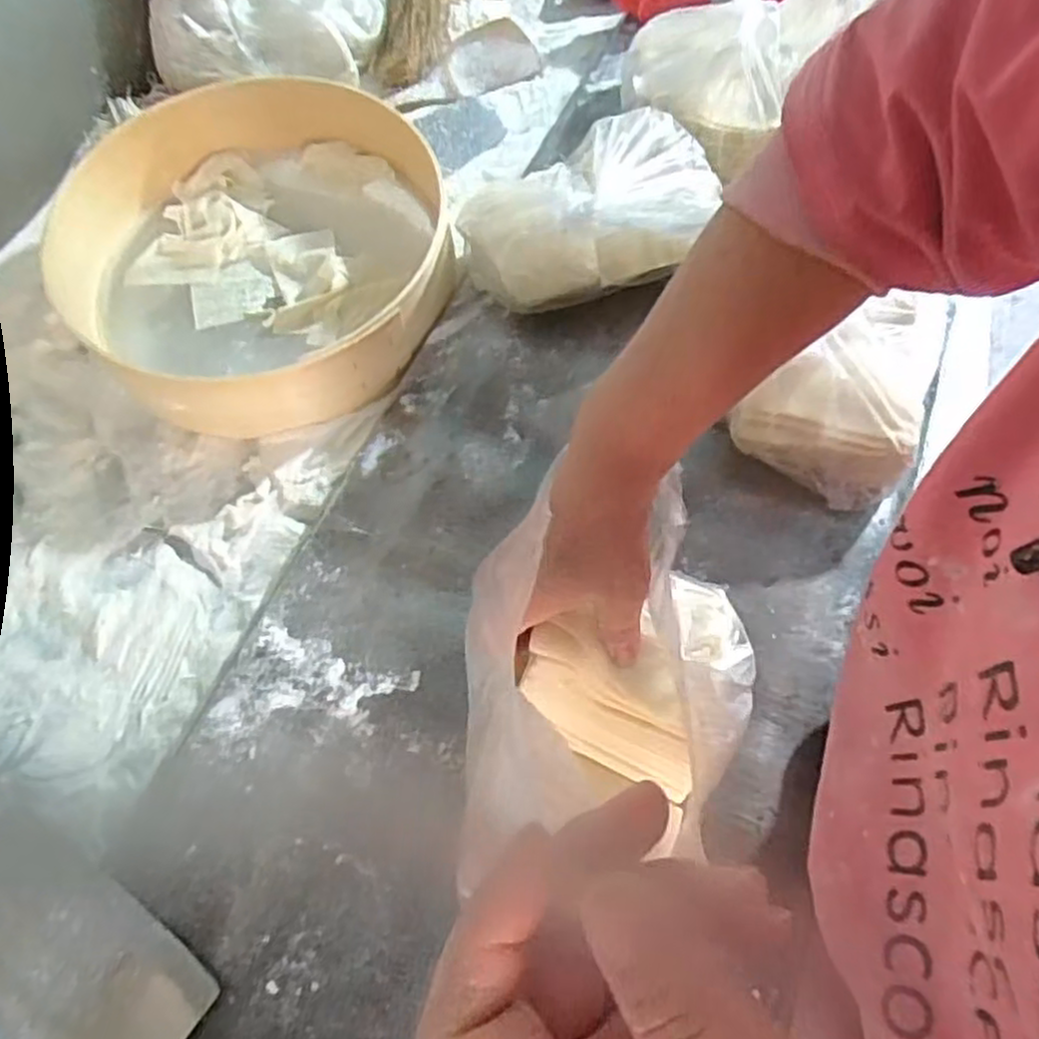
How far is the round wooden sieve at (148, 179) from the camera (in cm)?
57.4
